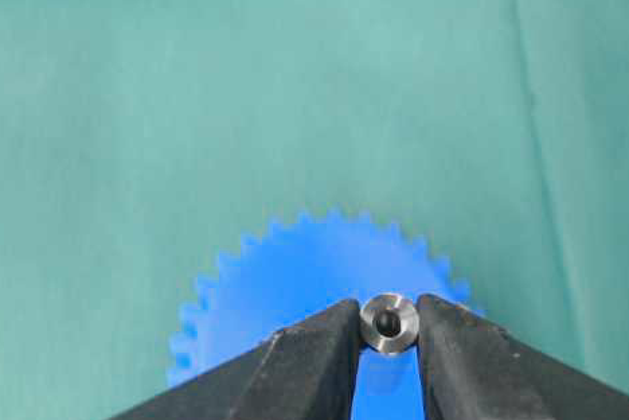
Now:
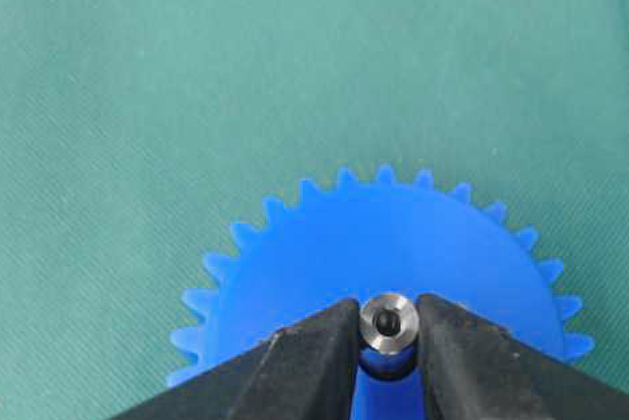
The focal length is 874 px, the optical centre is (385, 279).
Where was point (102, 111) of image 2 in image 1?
[114, 174]
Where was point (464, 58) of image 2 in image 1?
[401, 134]
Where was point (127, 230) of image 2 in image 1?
[132, 267]
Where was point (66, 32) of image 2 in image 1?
[85, 112]
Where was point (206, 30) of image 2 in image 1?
[197, 111]
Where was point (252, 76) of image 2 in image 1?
[233, 147]
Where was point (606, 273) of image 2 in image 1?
[512, 301]
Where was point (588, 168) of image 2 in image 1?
[498, 220]
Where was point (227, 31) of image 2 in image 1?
[214, 112]
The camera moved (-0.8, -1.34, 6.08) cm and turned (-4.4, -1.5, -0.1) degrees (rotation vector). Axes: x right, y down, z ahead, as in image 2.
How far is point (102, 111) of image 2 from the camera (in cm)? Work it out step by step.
In image 1: (114, 174)
Lens distortion: small
Without the rotation = (114, 174) rotated by (4.4, 1.5, 0.1) degrees = (136, 106)
Shift in x = 136 − 102 = 34 px
Pixels from centre = 136 − 385 = -249 px
Depth = (focal length × move right − pixels from centre × move ahead) ÷ shift = (874 × (-0.8) − (-249) × 6.08) ÷ 34 = (-699.2 − (-1513.92)) ÷ 34 = 814.72 ÷ 34 = 24.0 cm
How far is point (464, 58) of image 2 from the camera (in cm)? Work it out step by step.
In image 1: (401, 134)
Lens distortion: small
Without the rotation = (401, 134) rotated by (4.4, 1.5, 0.1) degrees = (425, 64)
Shift in x = 425 − 464 = -39 px
Pixels from centre = 425 − 385 = 40 px
Depth = (focal length × move right − pixels from centre × move ahead) ÷ shift = (874 × (-0.8) − 40 × 6.08) ÷ (-39) = (-699.2 − 243.2) ÷ (-39) = -942.4 ÷ (-39) = 24.2 cm
